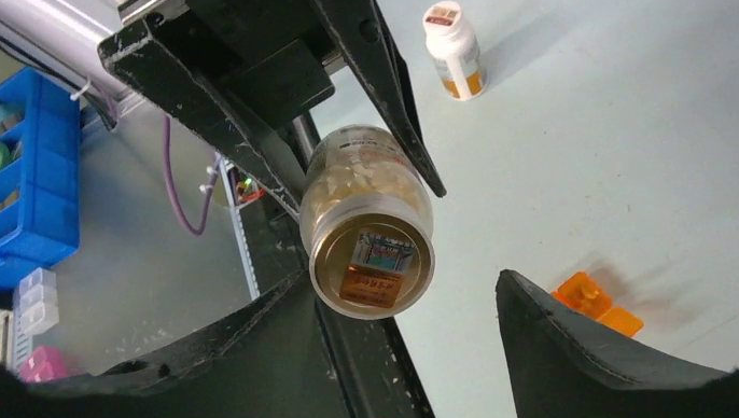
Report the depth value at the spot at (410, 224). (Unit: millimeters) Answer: 141 millimeters
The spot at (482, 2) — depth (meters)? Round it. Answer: 0.58 meters
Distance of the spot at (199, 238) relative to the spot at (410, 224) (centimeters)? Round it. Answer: 52 centimeters
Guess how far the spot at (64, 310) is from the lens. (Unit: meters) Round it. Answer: 0.66 meters
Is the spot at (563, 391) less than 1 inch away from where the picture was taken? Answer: No
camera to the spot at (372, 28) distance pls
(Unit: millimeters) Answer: 184 millimeters
